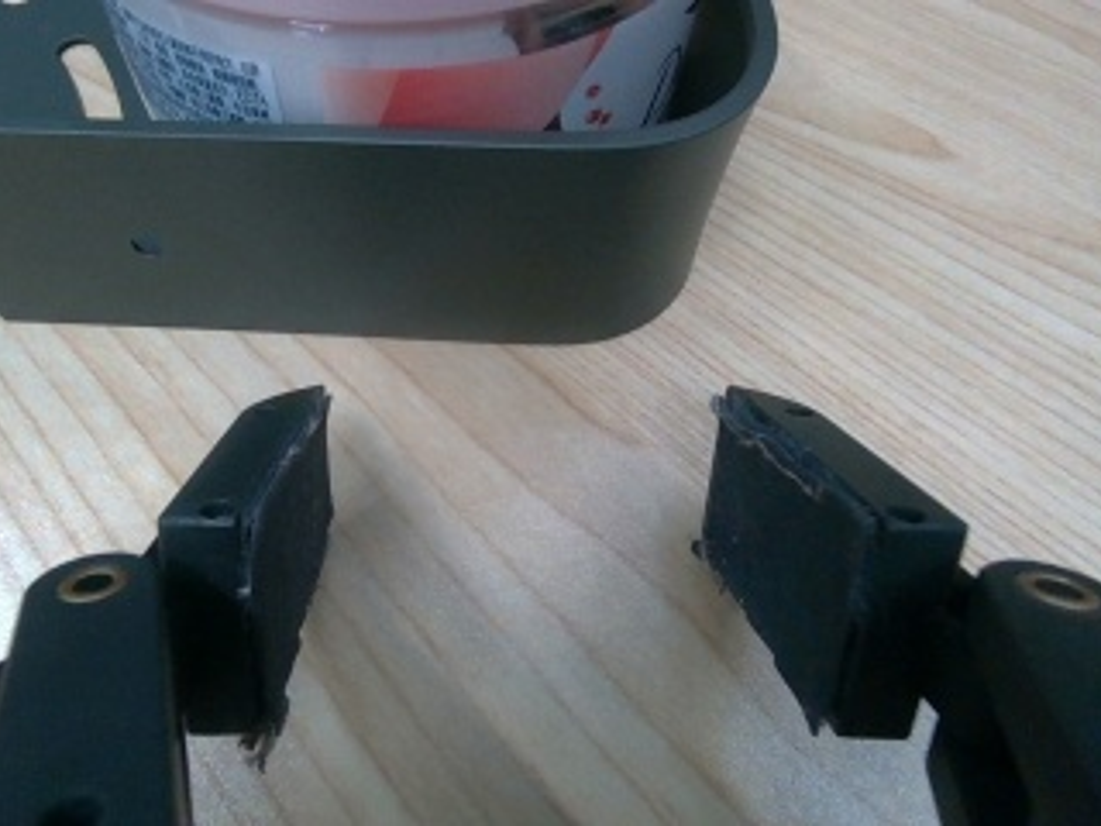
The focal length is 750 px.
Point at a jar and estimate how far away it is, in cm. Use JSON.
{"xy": [449, 63], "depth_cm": 8.7}
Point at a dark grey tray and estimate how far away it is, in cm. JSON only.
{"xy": [486, 235], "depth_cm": 10.3}
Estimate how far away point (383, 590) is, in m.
0.104
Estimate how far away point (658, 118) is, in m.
0.115
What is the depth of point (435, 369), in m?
0.123
